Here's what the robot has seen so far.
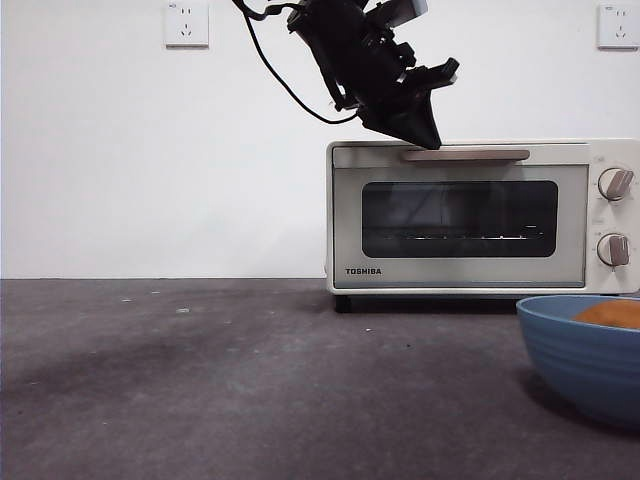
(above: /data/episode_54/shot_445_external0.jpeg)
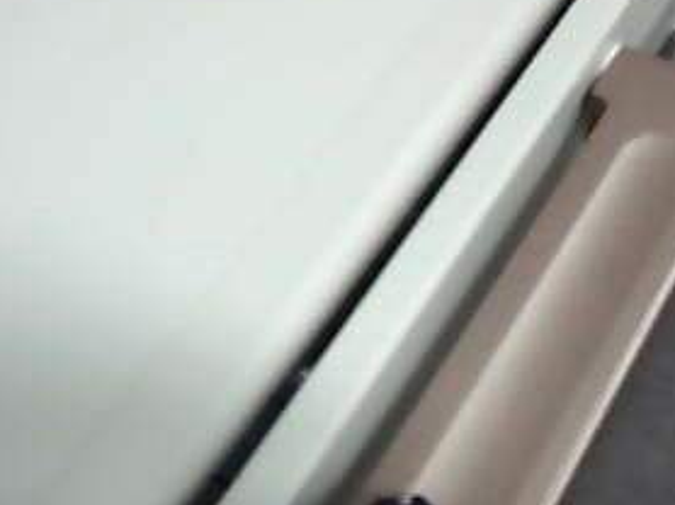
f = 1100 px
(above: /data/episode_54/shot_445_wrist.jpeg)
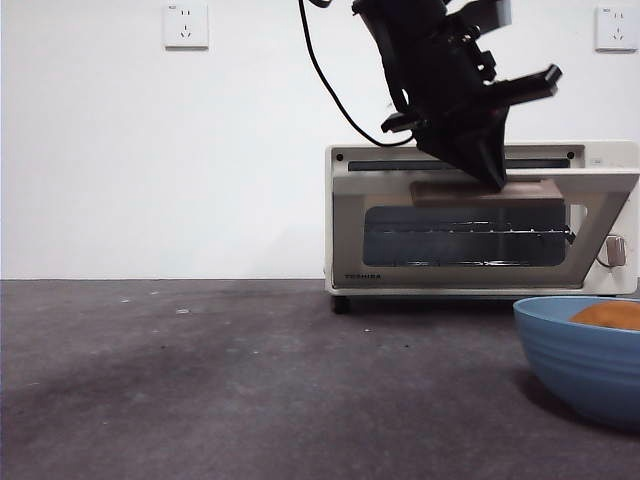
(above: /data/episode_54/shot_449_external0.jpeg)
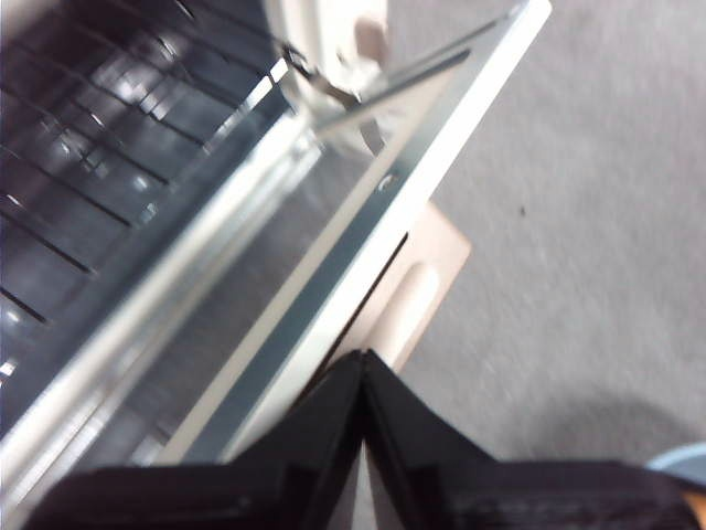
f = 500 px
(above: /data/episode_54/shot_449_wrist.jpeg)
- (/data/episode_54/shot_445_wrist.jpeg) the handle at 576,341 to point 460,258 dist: 19 mm.
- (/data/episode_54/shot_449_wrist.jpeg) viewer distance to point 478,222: 307 mm.
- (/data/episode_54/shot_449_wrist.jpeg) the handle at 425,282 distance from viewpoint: 138 mm.
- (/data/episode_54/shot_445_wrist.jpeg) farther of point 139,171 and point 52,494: Point 139,171.
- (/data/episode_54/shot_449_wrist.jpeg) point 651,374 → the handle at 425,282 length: 196 mm.
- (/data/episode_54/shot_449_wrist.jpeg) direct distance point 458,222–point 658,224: 118 mm.
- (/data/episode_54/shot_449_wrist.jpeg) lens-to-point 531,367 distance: 272 mm.
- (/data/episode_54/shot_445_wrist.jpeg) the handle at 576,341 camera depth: 140 mm.
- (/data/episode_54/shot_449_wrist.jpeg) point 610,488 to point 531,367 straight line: 231 mm.
